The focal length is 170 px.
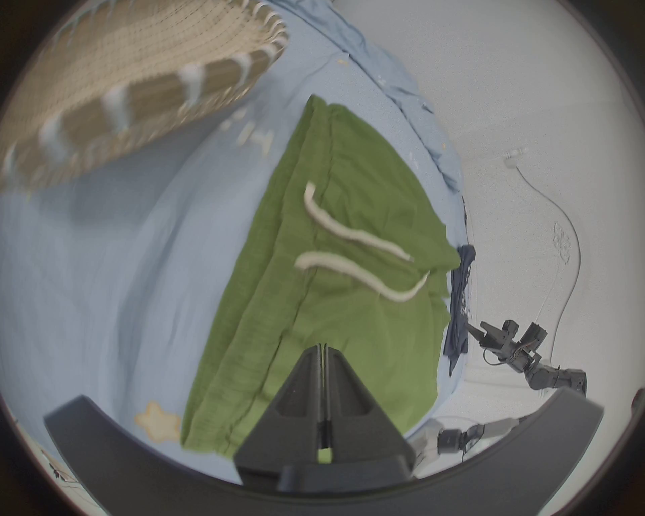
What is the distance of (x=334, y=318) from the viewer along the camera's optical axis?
12.9 cm

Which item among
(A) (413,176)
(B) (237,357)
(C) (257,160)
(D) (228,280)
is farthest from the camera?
(A) (413,176)

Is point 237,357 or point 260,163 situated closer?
point 237,357

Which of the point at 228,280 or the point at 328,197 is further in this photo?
the point at 328,197

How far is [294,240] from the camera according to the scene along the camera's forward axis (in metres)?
0.118

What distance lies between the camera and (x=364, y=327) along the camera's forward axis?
0.501 feet

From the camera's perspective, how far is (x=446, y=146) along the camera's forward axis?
1.830ft

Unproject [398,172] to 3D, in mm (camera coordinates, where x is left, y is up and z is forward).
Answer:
(-131, 144, 263)

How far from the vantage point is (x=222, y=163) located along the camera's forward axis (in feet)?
0.363

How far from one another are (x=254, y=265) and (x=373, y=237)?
0.398 ft

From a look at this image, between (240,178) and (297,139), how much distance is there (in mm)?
76

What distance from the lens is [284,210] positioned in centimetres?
11.9

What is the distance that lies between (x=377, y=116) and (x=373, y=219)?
0.984 ft

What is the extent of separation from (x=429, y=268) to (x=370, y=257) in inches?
6.65

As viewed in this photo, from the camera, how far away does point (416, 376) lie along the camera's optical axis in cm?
23.6

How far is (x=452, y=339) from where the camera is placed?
1.438 ft

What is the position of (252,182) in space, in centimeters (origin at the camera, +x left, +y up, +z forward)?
(5.4, 5.9, 12.5)

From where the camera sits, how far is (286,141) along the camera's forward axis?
0.149 m

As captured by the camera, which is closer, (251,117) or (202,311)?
(202,311)

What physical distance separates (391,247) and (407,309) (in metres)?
0.089

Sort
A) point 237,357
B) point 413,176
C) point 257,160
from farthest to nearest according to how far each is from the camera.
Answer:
point 413,176 > point 257,160 > point 237,357

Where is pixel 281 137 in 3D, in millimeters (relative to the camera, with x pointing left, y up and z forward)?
(39, 116, 145)

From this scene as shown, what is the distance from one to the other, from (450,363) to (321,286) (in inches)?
25.26
